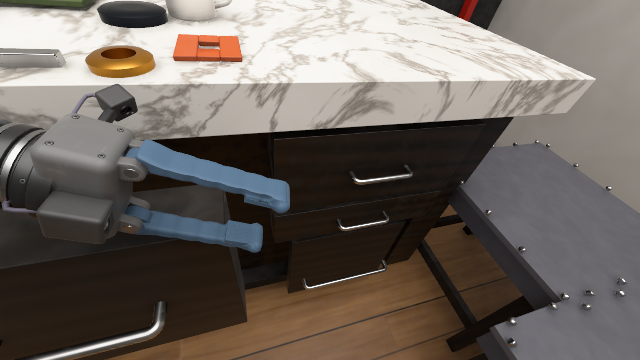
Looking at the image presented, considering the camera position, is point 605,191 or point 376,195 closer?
point 376,195

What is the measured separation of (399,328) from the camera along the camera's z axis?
1.021m

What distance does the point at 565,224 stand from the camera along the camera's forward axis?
0.747 meters

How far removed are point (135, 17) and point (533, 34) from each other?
2.295 meters

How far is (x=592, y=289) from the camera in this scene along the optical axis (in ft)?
1.985

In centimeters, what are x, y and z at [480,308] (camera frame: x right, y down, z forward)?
(70.1, 56.1, 111.8)

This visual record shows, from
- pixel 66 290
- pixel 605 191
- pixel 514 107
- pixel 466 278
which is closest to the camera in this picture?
pixel 66 290

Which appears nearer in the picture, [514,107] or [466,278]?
[514,107]

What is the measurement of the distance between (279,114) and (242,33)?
20.5cm

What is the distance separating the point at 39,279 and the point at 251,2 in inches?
26.15

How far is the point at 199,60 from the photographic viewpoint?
1.163ft

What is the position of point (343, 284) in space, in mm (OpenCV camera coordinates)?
(103, 457, 1120)

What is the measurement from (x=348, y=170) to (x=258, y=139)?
9.62 inches

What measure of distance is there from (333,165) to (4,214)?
43.1 centimetres

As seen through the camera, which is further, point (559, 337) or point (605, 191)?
point (605, 191)

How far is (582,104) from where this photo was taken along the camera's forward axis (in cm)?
152.7

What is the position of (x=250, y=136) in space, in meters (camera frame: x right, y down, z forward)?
(-0.166, -0.104, 0.611)

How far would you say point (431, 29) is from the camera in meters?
0.657

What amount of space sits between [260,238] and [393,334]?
3.168 feet

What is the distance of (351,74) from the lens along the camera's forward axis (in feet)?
1.276

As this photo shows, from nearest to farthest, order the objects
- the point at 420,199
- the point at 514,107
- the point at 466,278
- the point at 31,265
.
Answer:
the point at 31,265 → the point at 514,107 → the point at 420,199 → the point at 466,278

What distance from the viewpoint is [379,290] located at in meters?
1.120

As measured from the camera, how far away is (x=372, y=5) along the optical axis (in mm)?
787
